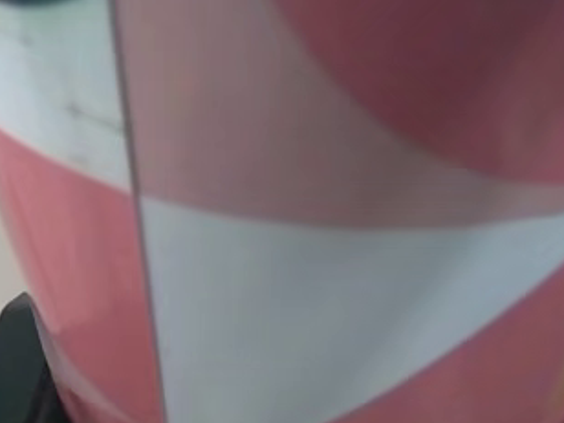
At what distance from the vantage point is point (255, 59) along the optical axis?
0.04 m

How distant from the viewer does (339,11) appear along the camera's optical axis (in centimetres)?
4.2

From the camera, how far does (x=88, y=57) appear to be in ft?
0.15

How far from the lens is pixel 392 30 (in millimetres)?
43

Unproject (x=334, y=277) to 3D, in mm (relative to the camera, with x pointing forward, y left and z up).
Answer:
(52, -4, -5)

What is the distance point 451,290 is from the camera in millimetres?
54

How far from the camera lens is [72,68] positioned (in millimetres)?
47

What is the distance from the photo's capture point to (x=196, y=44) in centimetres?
4.4

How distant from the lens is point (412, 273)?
0.173 ft

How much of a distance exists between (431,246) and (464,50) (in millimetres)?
14

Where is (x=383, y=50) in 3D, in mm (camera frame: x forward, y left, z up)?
(43, -6, 9)

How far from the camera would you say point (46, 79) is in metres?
0.05

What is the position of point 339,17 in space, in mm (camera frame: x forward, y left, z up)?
(42, -3, 11)
